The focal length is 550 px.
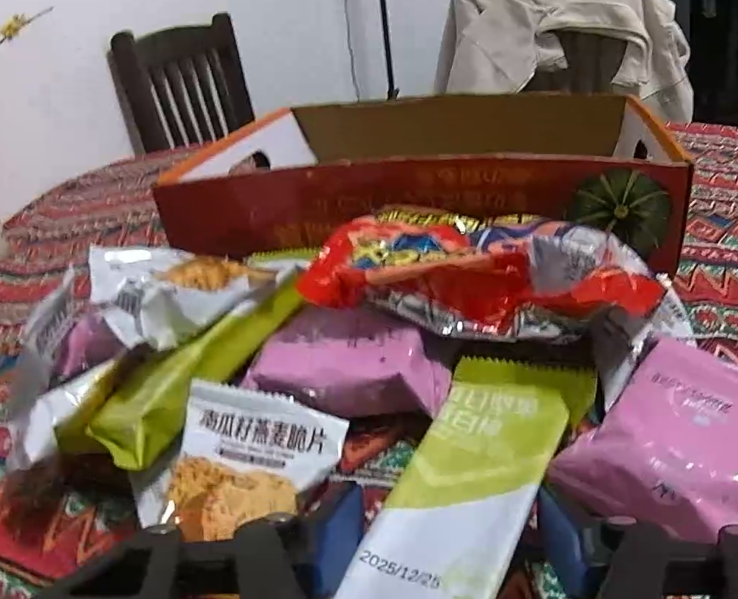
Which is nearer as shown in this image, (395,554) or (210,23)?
(395,554)

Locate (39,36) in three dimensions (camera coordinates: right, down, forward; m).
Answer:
(-0.553, -0.443, 0.698)

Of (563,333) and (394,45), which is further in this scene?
(394,45)

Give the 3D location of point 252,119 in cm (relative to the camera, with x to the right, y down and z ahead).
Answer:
(-29.0, -43.9, 126.1)

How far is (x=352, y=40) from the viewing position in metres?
1.734

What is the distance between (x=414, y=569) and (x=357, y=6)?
188.4 centimetres

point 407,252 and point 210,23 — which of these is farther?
point 210,23

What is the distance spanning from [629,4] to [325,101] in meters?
0.986

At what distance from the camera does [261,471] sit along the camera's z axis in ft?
0.586

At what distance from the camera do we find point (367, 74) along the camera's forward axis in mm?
1803

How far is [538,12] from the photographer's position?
1.032 meters

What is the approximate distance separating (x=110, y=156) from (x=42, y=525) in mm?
867

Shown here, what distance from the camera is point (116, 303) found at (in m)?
0.234

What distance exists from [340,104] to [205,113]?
739mm

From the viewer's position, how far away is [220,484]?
172 millimetres

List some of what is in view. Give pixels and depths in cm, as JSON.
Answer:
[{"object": "open orange box", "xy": [421, 188], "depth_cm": 29.0}, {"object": "red foil bag", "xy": [479, 277], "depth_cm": 21.7}, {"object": "white oat-crisp packet", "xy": [253, 461], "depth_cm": 18.2}, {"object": "long green-and-white snack packet", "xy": [463, 490], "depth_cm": 15.4}, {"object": "pink packet", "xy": [685, 439], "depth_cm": 14.4}]

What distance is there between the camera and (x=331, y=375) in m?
0.204

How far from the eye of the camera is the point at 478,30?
108.4cm
